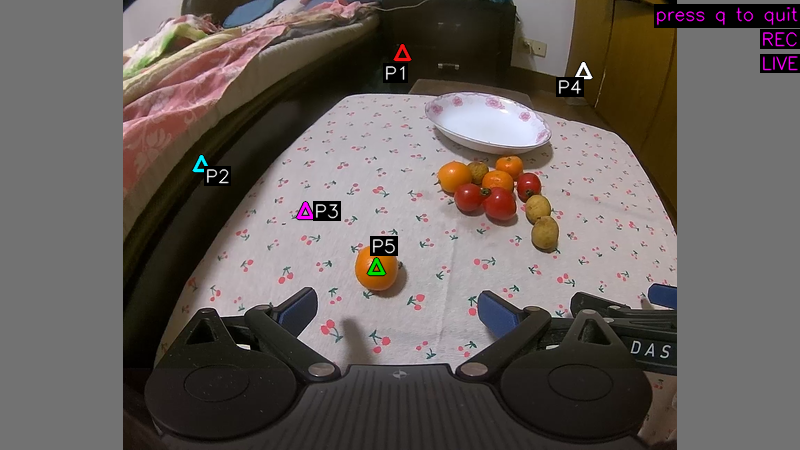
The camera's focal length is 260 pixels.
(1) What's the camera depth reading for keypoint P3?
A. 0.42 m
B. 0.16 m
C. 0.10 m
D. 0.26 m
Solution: D
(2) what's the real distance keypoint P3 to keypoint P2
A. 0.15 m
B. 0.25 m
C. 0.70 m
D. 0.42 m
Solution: A
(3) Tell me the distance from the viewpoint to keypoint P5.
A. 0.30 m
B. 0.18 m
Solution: B
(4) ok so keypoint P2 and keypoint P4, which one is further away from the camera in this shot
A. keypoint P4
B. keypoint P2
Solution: A
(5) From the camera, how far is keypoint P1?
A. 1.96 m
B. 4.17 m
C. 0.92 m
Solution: C
